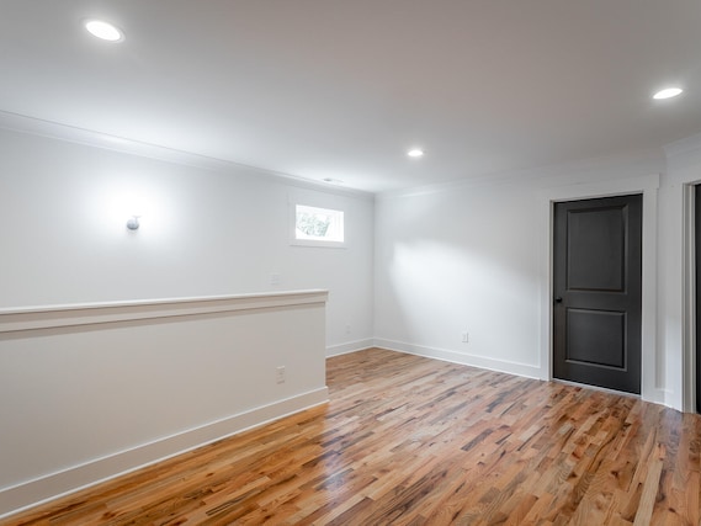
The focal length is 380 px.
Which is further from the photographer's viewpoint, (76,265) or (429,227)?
(429,227)

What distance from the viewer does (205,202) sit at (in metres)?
4.10

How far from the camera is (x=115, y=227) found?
11.3 feet

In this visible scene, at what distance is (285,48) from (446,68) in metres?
0.91

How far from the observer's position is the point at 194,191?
4007mm

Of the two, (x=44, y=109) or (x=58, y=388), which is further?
(x=44, y=109)

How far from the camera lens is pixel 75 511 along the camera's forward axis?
1.98m

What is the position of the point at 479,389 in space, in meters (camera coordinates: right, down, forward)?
(1.34, 1.33, 4.06)

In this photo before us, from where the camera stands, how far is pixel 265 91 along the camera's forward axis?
2456 mm

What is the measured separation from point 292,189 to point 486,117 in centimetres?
273

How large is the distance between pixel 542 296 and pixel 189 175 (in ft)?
13.5

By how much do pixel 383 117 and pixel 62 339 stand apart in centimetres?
258

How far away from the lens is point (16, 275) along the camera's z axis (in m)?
2.91

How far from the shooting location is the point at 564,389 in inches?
162

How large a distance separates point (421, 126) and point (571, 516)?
2.71m

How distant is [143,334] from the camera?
2.43m

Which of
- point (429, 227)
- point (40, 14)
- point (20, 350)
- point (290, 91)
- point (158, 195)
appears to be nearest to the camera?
point (40, 14)

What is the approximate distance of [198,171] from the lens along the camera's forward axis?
405 cm

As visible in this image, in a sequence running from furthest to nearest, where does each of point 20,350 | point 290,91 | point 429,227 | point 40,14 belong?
1. point 429,227
2. point 290,91
3. point 20,350
4. point 40,14

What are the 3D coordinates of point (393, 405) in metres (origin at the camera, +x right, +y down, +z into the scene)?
(0.39, 1.32, 3.56)

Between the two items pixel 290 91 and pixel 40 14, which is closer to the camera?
pixel 40 14

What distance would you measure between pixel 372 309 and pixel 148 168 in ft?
12.4

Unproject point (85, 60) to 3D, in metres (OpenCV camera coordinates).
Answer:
(-1.47, -1.12, 2.05)
